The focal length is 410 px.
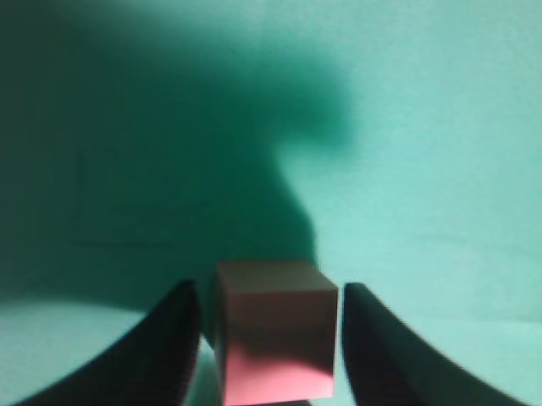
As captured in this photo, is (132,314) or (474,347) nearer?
(132,314)

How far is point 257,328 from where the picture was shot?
108 millimetres

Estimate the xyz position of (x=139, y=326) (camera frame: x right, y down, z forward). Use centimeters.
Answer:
(-2.8, 3.0, 8.9)

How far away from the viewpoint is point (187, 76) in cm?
12.7

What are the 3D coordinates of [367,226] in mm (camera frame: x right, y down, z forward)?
(33, 13, 145)

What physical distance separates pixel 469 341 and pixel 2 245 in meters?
0.162

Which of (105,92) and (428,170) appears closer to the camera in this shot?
(105,92)

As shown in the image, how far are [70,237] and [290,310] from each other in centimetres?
6.8

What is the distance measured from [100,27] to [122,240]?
6.3 centimetres

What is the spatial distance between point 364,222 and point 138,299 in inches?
3.09

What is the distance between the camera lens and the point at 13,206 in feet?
0.392

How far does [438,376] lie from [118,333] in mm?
96

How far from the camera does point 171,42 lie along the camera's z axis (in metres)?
0.125

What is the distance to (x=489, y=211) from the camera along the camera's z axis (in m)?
0.155

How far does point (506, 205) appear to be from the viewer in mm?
156

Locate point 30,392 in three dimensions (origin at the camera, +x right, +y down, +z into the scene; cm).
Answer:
(-7.2, 6.1, 12.5)

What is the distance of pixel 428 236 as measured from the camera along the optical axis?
0.150m

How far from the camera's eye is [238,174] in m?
0.133

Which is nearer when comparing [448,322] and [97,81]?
[97,81]

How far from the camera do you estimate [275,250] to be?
0.138 metres
